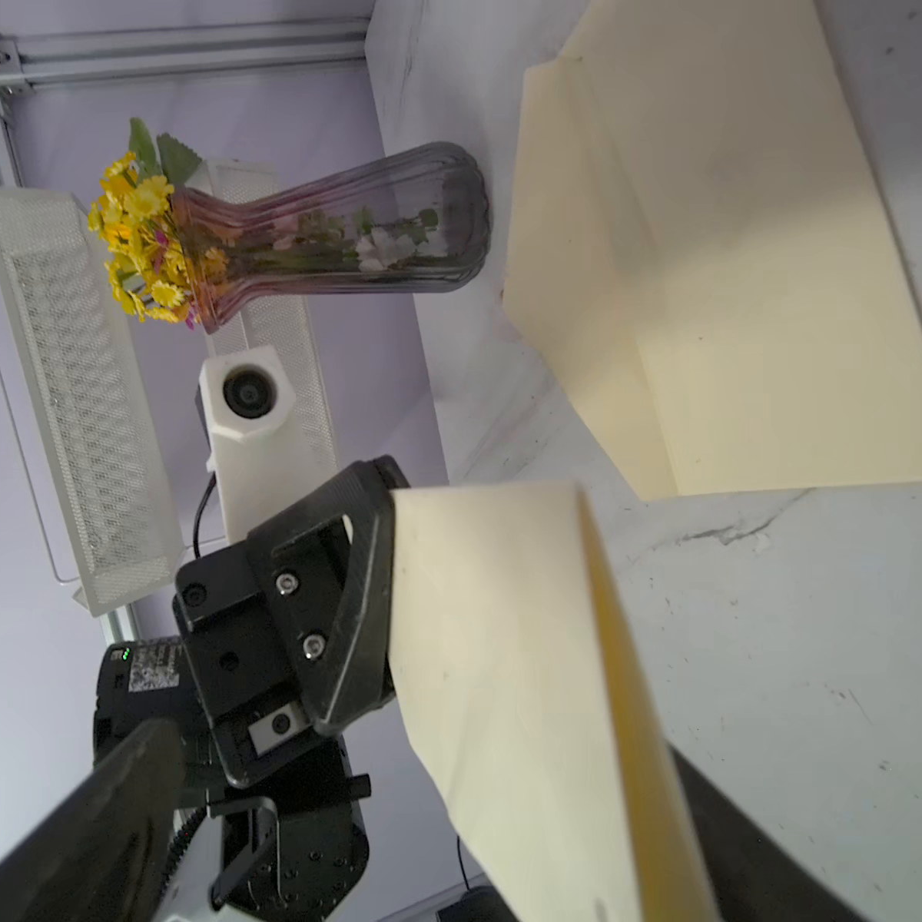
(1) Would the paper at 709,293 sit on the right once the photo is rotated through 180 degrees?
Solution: no
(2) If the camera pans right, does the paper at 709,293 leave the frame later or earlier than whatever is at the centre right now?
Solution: later
